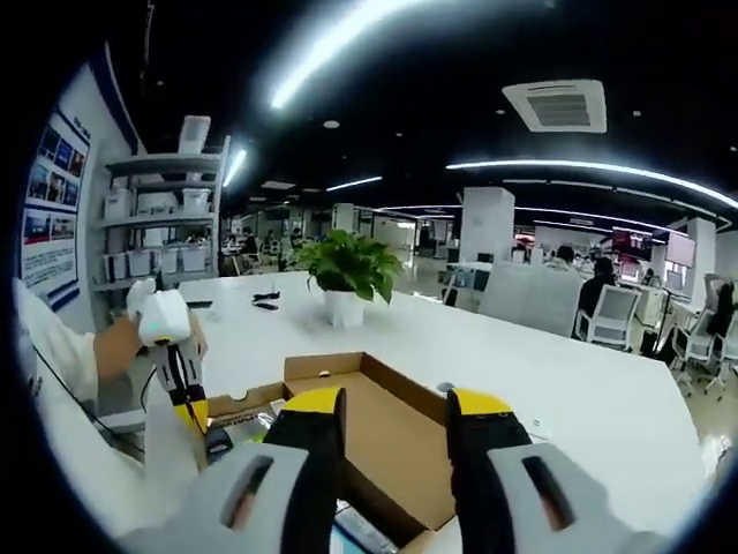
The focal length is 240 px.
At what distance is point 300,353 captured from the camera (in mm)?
591

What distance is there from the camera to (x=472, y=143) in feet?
9.450

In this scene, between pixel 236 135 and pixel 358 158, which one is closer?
pixel 236 135

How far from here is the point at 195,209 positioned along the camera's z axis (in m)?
1.631

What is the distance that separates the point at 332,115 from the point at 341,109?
8.82 inches

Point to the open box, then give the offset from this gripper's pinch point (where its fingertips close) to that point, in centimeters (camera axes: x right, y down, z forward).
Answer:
[381,428], offset (-2.1, 13.0, 14.0)

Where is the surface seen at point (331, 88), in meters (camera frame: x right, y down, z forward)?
(-0.594, -2.007, 1.864)

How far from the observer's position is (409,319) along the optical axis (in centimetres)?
94.2

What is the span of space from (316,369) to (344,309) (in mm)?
423

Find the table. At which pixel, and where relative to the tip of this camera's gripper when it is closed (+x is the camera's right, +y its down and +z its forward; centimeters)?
(555, 381), offset (40.8, 19.5, 34.2)

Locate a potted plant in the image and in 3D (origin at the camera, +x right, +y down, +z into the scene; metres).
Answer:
(347,277), at (-0.122, -0.014, 0.711)

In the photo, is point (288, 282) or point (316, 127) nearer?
point (288, 282)

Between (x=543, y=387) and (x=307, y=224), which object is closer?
(x=543, y=387)

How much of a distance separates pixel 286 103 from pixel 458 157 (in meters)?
2.696

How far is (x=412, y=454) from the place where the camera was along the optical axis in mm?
225

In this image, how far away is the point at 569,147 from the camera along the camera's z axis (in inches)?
83.09

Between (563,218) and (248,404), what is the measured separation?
223.62 inches

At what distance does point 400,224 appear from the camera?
5.134m

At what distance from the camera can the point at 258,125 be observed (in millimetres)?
2448

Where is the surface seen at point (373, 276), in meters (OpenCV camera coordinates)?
(-0.049, -0.019, 0.759)
